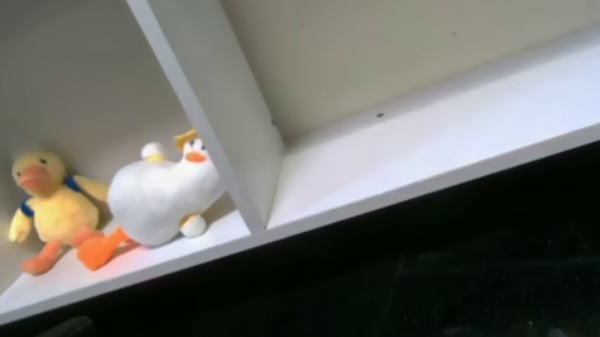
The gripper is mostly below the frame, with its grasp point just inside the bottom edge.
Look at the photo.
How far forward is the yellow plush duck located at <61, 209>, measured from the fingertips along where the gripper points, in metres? 0.310 metres
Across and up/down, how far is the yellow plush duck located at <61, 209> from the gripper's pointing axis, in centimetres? 26.0 centimetres left, 14.5 centimetres down
